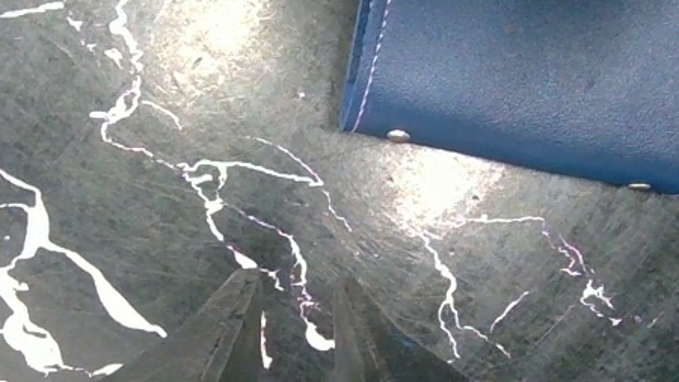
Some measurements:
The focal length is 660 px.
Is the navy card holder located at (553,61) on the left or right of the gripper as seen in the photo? Looks like right.
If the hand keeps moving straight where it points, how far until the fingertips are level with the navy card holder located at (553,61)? That'd be 6 centimeters.
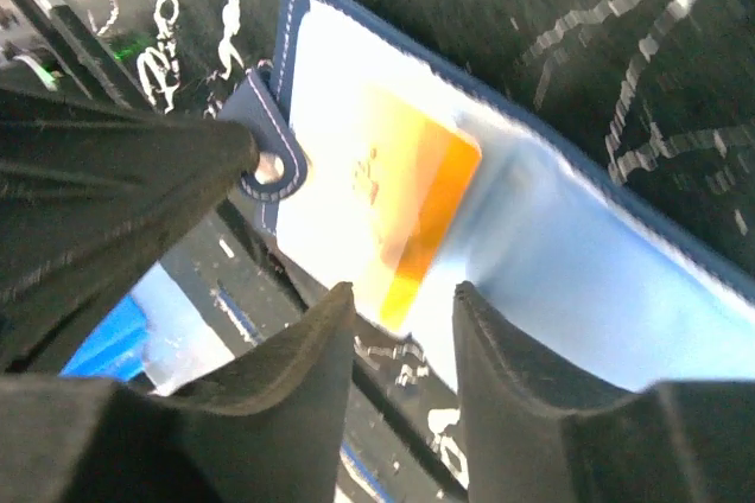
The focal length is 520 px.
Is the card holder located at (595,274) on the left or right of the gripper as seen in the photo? Looks like right.
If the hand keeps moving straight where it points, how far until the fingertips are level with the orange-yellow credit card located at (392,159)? That'd be 2 centimeters.
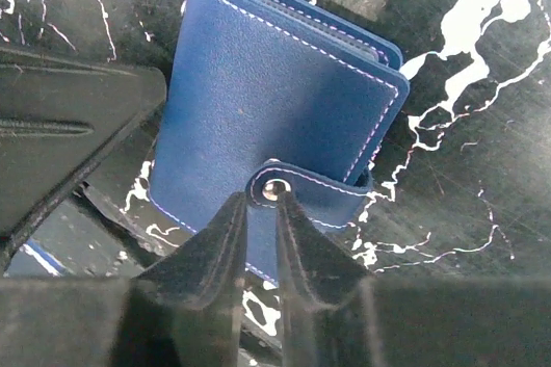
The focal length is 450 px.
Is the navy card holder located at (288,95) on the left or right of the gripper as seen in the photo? Looks like right.
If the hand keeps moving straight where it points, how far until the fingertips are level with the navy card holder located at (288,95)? That'd be 2 centimeters.
